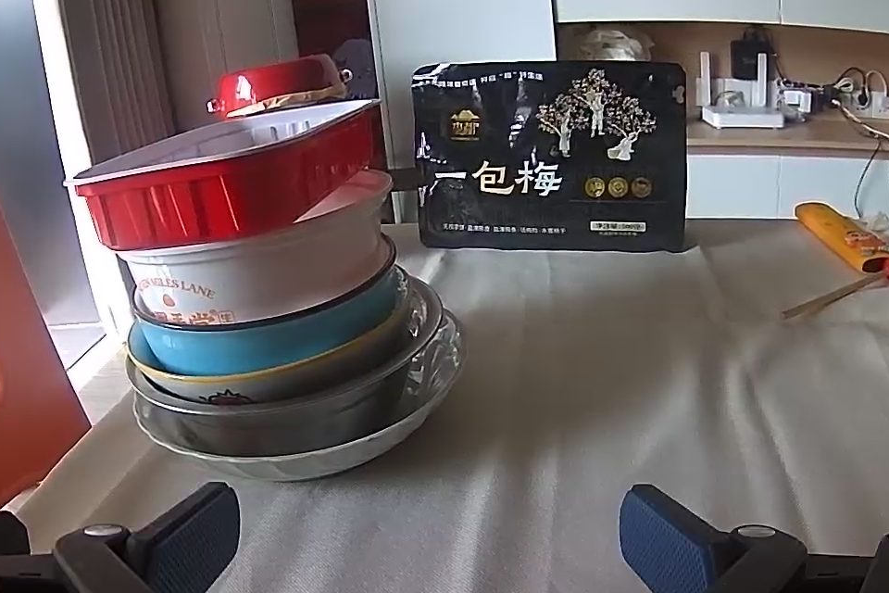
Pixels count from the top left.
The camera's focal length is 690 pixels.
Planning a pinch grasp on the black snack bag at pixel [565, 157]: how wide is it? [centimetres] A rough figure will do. About 16 cm
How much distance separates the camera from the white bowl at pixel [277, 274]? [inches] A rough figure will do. About 11 in
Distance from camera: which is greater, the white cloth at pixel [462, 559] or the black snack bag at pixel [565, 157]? The black snack bag
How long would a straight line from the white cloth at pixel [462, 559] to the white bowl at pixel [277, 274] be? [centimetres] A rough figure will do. About 15 cm
